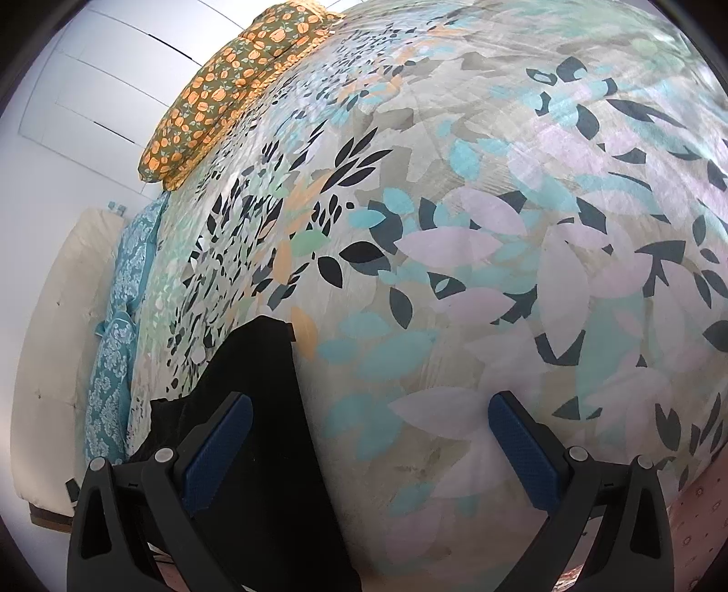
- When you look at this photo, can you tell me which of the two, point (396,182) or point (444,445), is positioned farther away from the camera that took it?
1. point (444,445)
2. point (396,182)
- 2
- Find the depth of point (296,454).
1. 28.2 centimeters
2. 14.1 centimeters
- 2
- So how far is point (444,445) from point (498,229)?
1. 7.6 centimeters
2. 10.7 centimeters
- 2
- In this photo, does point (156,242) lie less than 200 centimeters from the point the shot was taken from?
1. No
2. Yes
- 2
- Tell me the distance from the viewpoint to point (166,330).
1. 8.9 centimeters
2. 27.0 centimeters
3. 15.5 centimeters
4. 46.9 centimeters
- 4
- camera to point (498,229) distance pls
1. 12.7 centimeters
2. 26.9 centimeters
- 1
